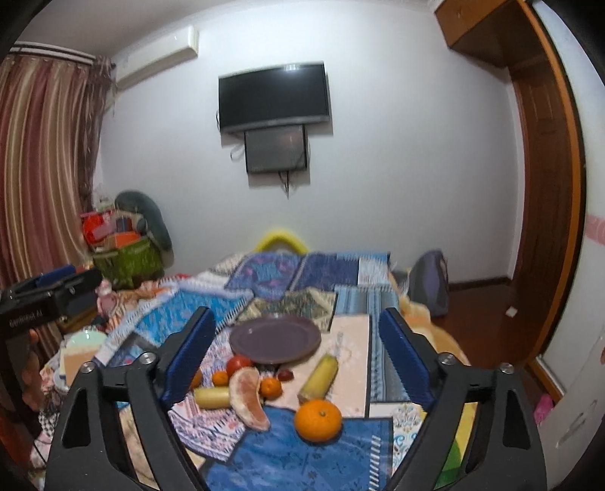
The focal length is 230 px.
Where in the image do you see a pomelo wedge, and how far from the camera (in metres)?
(247, 396), 0.295 metres

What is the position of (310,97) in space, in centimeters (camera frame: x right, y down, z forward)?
(9.5, -96.4, 124.3)

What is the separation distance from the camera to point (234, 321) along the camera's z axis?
55.4cm

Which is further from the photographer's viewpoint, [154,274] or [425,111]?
[154,274]

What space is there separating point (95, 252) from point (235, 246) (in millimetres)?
1122

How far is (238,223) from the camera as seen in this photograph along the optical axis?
63.19 inches

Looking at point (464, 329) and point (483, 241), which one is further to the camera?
point (483, 241)

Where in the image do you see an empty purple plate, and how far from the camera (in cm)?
[275,339], 48.0 cm

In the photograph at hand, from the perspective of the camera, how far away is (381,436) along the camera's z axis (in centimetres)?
23.7

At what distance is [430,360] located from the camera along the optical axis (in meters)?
0.074

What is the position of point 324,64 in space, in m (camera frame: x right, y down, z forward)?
(0.187, -1.210, 1.158)

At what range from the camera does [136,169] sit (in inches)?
60.61

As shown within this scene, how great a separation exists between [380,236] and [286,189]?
0.713 meters

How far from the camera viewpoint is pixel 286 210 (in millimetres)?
1549

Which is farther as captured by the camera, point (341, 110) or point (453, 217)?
point (453, 217)

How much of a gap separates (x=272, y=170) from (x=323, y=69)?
0.778 m

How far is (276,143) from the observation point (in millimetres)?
1350

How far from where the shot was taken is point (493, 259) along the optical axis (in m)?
1.491

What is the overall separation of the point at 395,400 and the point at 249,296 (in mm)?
476
